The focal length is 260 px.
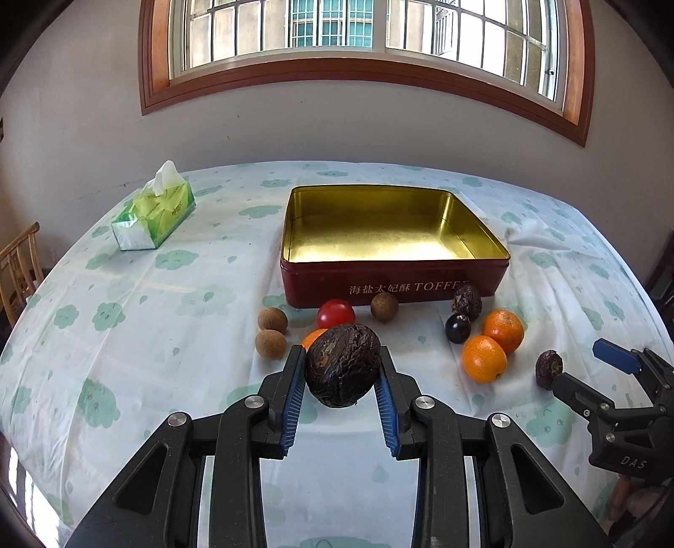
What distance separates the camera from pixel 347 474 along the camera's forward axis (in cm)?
13.4

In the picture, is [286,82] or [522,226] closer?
[522,226]

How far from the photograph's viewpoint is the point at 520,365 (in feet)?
0.62

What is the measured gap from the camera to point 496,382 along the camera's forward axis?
0.18m

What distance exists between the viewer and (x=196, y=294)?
25.0 centimetres

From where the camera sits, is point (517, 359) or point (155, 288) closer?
point (517, 359)

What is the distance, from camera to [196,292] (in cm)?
25.2

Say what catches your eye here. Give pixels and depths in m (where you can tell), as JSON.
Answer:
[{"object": "red toffee tin", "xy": [396, 283], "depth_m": 0.230}, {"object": "green tissue box", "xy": [154, 211], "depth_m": 0.301}, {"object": "wooden chair", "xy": [19, 270]}, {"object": "wrinkled dark passion fruit", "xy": [342, 365], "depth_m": 0.096}]

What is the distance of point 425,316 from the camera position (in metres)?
0.24

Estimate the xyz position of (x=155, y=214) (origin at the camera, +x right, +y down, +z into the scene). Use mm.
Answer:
(-267, -103, 299)

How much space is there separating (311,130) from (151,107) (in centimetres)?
56.7

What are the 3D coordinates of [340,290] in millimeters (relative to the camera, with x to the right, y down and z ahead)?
(1, 4, 230)

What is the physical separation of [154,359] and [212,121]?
0.73 metres

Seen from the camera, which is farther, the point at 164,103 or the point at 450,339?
the point at 164,103

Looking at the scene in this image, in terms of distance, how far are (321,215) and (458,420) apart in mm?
338

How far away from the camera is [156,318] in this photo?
0.728 feet

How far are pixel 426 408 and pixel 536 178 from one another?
0.95 meters

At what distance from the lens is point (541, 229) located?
39.8 centimetres
